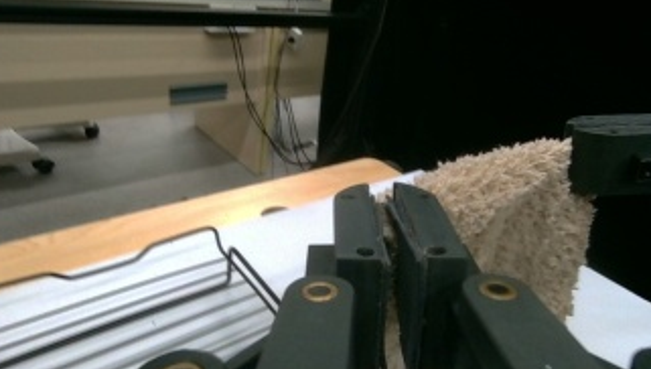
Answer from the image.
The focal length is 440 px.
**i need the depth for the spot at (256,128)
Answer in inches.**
70.3 in

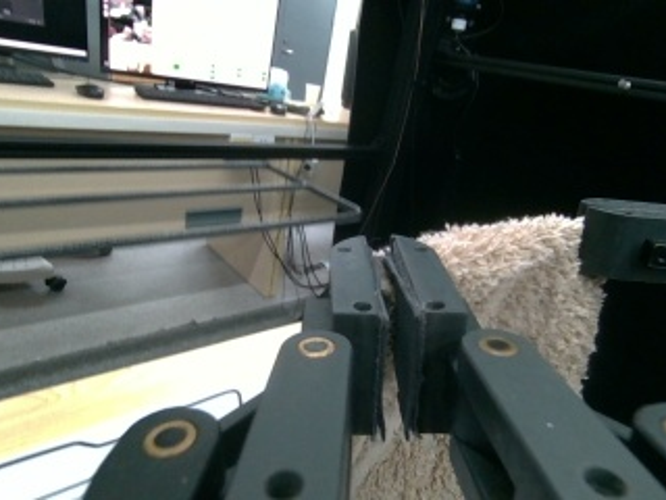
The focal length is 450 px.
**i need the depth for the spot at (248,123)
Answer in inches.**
59.0 in

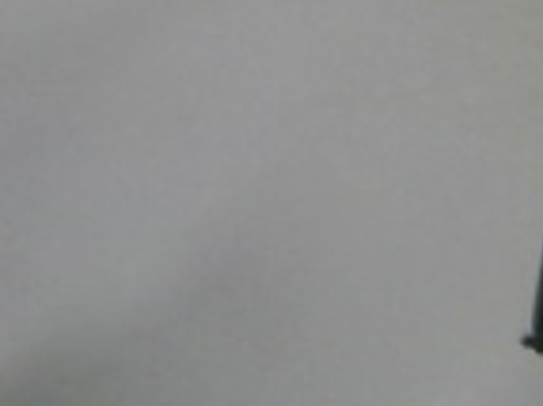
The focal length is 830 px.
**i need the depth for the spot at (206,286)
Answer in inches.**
6.2 in

